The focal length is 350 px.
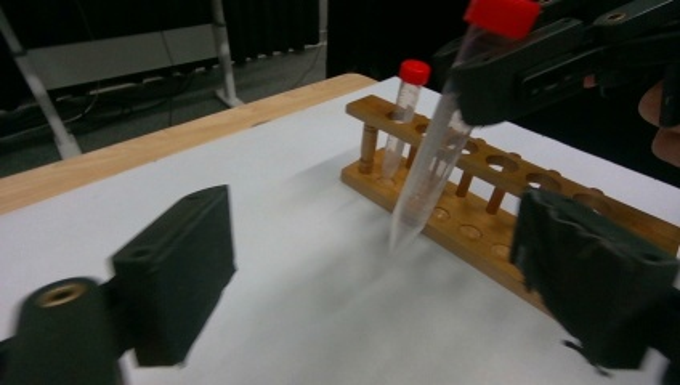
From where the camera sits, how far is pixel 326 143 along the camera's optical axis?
0.413 metres

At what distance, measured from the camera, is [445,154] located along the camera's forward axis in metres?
0.138

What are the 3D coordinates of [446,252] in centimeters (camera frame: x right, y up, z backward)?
(8.9, -5.0, -29.1)

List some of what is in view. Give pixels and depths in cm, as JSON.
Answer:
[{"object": "wooden rack", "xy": [497, 215], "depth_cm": 30.7}, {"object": "tube", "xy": [433, 153], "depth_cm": 14.1}]

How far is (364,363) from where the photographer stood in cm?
21.6

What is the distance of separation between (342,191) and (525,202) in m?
0.264

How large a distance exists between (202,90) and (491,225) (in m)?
1.970

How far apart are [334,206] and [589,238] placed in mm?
267

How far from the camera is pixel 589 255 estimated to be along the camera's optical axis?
6.7 centimetres

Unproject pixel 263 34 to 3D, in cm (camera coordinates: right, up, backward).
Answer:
(-49.4, 102.9, -224.8)

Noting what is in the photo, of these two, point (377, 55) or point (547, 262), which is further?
point (377, 55)

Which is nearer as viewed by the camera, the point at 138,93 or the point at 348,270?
the point at 348,270

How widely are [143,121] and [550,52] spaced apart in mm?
1872

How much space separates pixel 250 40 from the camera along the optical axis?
86.92 inches

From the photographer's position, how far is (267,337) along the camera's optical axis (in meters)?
0.226

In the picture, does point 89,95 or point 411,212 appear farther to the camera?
point 89,95

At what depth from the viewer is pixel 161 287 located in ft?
0.210

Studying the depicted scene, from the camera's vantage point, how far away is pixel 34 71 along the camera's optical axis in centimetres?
124.5
